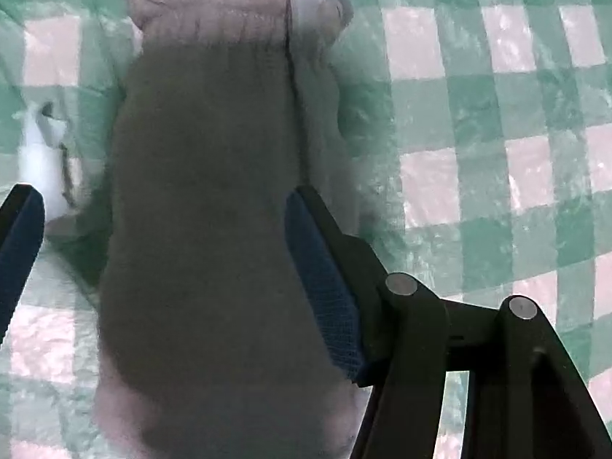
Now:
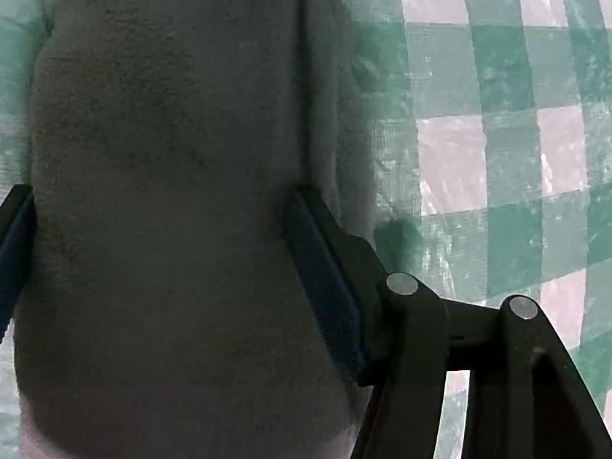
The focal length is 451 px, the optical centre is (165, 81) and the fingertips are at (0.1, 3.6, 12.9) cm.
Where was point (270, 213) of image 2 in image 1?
[277, 229]
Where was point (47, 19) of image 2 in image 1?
[121, 87]
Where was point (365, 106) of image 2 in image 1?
[358, 146]
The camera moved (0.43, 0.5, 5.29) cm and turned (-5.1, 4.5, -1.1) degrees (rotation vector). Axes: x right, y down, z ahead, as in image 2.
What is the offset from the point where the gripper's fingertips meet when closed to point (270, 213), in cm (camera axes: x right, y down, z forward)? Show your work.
Match in image 1: (277, 229)
Lens distortion: too large to triangulate
Depth ≈ 9.7 cm
Right of the camera ≈ 2.4 cm
Down from the camera ≈ 3.0 cm
Offset = (right, down, depth) - fingertips = (2.4, 3.0, 9.7) - (0.1, 3.6, 12.9) = (2.3, -0.6, -3.2) cm
Between the fingers? maybe
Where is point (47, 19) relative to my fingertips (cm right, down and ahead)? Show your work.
Match in image 1: (121, 87)
Lens distortion: too large to triangulate
Depth ≈ 14.7 cm
Right of the camera ≈ -4.0 cm
Down from the camera ≈ -2.1 cm
Offset = (right, down, depth) - fingertips = (-4.0, -2.1, 14.7) - (0.1, 3.6, 12.9) = (-4.1, -5.7, 1.8) cm
Between the fingers? no
